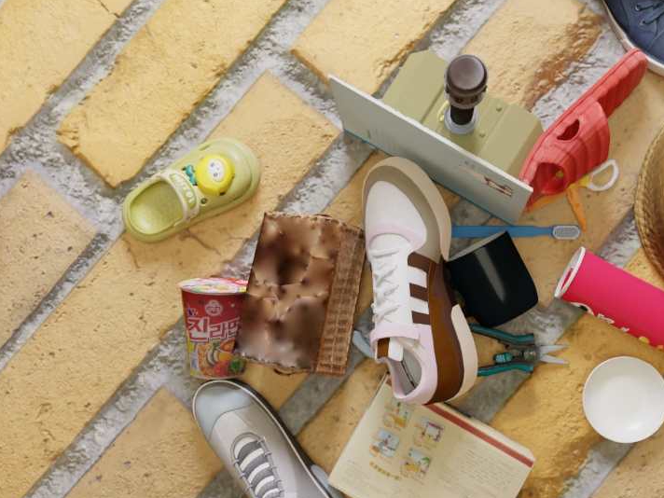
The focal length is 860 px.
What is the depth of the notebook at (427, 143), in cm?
99.3
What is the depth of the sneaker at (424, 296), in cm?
98.4
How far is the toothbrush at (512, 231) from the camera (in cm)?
106.9
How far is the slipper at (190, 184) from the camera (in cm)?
106.6
